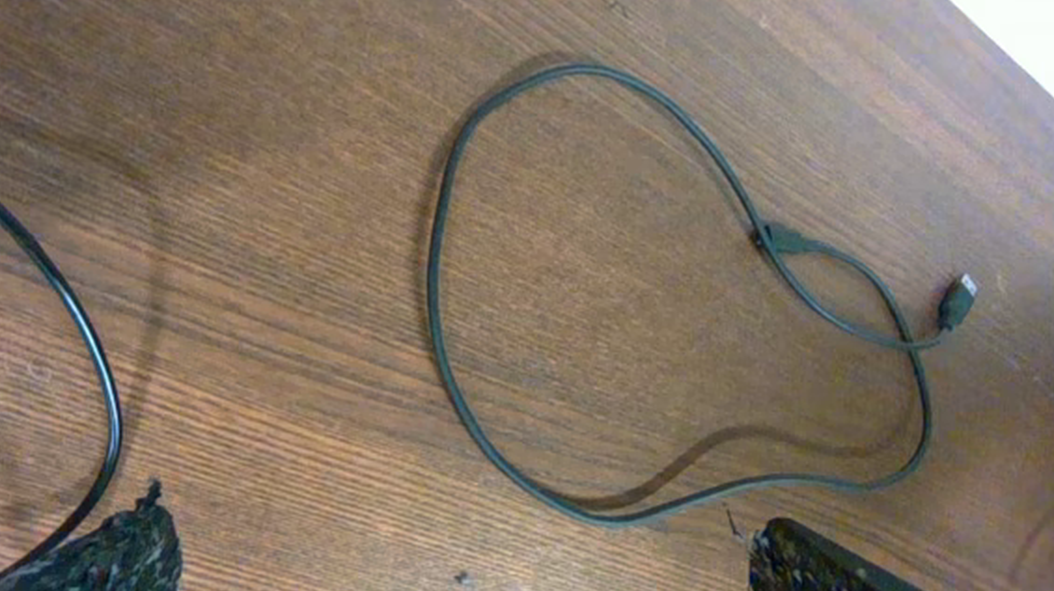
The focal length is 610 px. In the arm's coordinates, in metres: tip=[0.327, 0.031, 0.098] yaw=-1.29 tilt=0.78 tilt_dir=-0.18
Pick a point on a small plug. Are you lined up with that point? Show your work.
Small plug: pixel (959, 299)
Where the gripper would land if it went straight down: (334, 504)
Gap right in the picture: about 0.368 m
Gap up in the picture: about 0.115 m
Picture right, in the arm's axes = (cos(yaw), sin(yaw)) = (cos(-1.29), sin(-1.29)) = (0.277, -0.961)
Picture up, in the arm's axes = (-sin(yaw), cos(yaw)) = (0.961, 0.277)
Move = gap right * picture right + gap up * picture up = 0.368 * (0.277, -0.961) + 0.115 * (0.961, 0.277) = (0.212, -0.322) m
Target = tip + move = (0.327, 0.031) + (0.212, -0.322) = (0.539, -0.291) m
Length of the move = sqrt(0.212^2 + (-0.322)^2) = 0.386 m
Lined up (within 0.02 m)? 0.386 >= 0.02, so no
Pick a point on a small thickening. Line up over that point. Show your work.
Small thickening: pixel (763, 239)
Where the gripper would land if it went straight down: (334, 504)
Gap right in the picture: about 0.203 m
Gap up in the picture: about 0.126 m
Picture right, in the arm's axes = (cos(yaw), sin(yaw)) = (cos(-1.29), sin(-1.29)) = (0.277, -0.961)
Picture up, in the arm's axes = (-sin(yaw), cos(yaw)) = (0.961, 0.277)
Move = gap right * picture right + gap up * picture up = 0.203 * (0.277, -0.961) + 0.126 * (0.961, 0.277) = (0.177, -0.160) m
Target = tip + move = (0.327, 0.031) + (0.177, -0.160) = (0.504, -0.129) m
Length of the move = sqrt(0.177^2 + (-0.160)^2) = 0.239 m
Lined up before moving (within 0.02 m)? 0.239 >= 0.02, so no
